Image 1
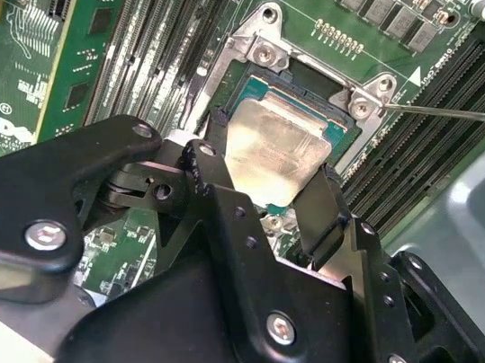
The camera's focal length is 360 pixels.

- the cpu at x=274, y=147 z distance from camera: 14.3 cm
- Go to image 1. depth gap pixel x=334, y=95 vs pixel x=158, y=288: 8.1 cm
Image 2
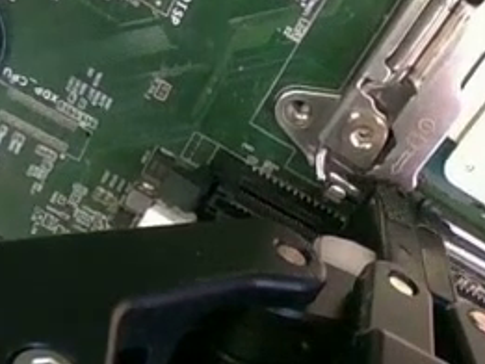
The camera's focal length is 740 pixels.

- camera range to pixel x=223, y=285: 9.8 cm
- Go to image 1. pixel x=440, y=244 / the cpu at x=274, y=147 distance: 9.7 cm
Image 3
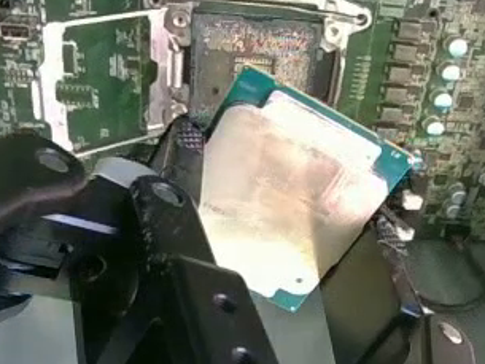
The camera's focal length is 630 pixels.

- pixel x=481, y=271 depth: 33.3 cm
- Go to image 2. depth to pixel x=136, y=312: 8.7 cm
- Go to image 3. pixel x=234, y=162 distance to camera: 14.0 cm
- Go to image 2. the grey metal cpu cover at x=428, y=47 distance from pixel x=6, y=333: 9.1 cm
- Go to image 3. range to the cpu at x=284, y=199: 14.5 cm
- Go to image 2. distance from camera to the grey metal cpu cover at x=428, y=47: 13.5 cm
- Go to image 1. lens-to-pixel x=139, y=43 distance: 13.7 cm
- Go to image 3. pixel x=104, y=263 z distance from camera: 10.6 cm
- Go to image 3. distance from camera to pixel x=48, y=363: 25.1 cm
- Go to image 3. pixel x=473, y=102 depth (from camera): 31.3 cm
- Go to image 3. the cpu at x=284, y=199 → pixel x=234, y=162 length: 1.5 cm
